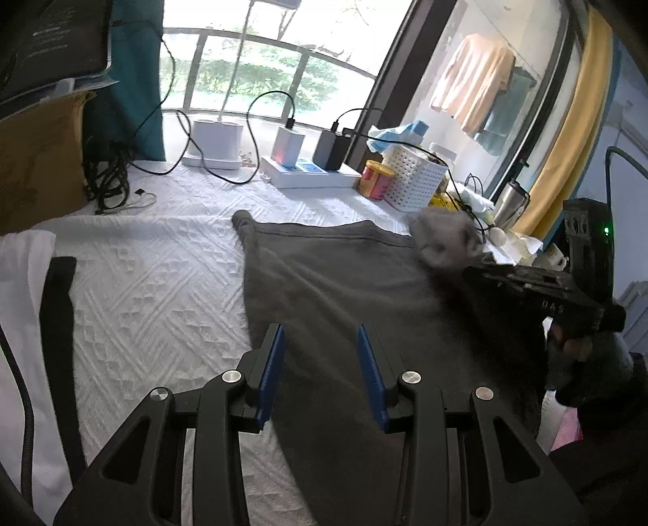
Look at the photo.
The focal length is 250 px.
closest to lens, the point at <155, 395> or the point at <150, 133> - The point at <155, 395>.
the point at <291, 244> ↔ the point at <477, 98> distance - 157.6 centimetres.
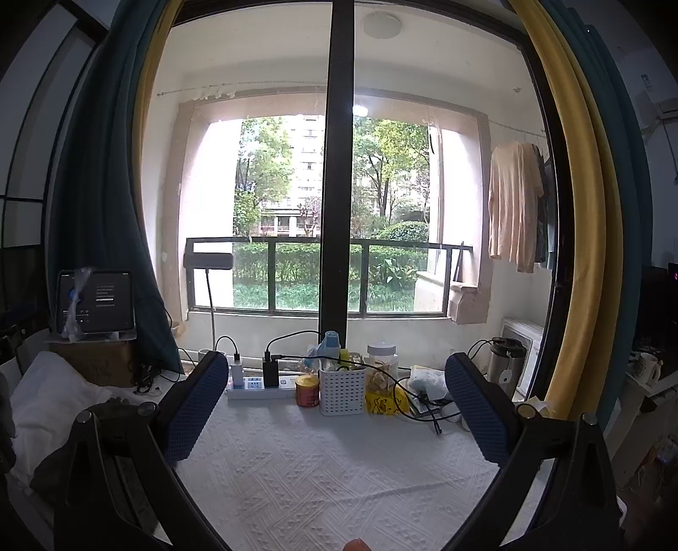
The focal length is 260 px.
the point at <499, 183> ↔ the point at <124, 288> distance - 188.4 centimetres.
